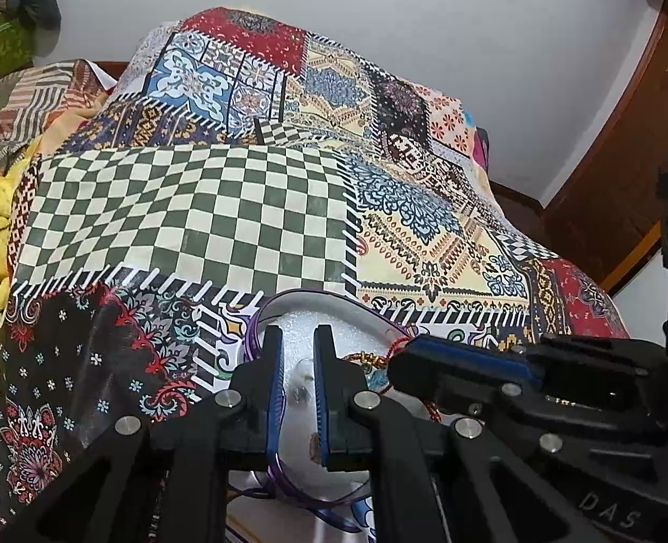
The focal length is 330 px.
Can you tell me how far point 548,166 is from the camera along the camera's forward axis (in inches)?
69.53

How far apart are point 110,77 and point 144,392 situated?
80.0 cm

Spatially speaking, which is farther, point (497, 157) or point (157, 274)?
point (497, 157)

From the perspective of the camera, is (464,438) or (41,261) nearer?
(464,438)

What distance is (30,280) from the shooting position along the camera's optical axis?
14.5 centimetres

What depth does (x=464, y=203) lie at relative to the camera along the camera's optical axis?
0.545 metres

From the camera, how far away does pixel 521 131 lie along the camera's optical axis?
61.10 inches

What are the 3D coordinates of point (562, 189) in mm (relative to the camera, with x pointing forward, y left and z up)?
(1787, -1570, 523)

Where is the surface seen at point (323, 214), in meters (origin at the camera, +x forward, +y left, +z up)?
(0.220, 0.007, 0.038)

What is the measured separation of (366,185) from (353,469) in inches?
8.59

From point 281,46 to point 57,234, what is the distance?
1.770 ft

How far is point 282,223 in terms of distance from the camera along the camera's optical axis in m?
0.206

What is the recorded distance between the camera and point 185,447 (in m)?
0.060

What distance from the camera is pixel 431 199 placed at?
0.962 ft

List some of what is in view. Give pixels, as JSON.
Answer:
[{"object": "purple heart-shaped jewelry box", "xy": [259, 336]}, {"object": "wooden door", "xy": [647, 122]}, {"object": "gold-and-red bracelet", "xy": [367, 361]}]

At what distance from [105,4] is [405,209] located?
1.488m

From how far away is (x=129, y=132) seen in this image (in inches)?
11.99

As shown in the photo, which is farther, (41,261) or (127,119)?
(127,119)
